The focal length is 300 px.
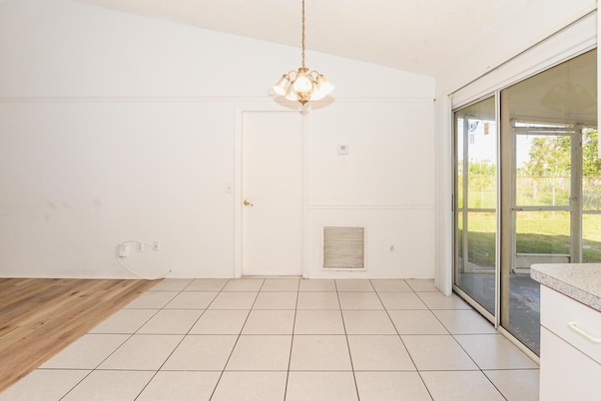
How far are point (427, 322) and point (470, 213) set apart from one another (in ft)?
3.72

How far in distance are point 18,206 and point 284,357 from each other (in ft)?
12.7

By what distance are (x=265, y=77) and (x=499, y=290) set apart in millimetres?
3227

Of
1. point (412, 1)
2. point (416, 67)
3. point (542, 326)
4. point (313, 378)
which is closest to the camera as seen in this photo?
point (542, 326)

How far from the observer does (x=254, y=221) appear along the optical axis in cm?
379

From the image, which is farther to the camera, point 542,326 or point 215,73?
point 215,73

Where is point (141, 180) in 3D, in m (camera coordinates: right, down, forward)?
(-1.94, -0.25, 3.69)

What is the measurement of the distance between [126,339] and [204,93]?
107 inches

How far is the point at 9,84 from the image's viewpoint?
145 inches

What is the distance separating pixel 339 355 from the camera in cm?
208

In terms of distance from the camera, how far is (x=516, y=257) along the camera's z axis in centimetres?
231

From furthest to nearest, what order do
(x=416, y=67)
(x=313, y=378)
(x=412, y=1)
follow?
(x=416, y=67) → (x=412, y=1) → (x=313, y=378)

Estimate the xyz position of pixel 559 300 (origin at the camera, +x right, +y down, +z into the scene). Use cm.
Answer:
(86, 33, 100)

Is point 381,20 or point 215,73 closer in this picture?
point 381,20

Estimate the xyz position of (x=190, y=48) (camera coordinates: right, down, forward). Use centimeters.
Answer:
(-132, -183, 362)

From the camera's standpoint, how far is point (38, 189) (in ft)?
12.2

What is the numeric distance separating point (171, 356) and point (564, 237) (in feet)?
8.76

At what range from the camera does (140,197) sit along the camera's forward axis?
370 centimetres

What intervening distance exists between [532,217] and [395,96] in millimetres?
2067

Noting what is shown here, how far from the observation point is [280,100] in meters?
3.64

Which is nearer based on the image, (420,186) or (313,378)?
(313,378)

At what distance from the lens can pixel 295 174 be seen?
12.2ft

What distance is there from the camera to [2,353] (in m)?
2.12
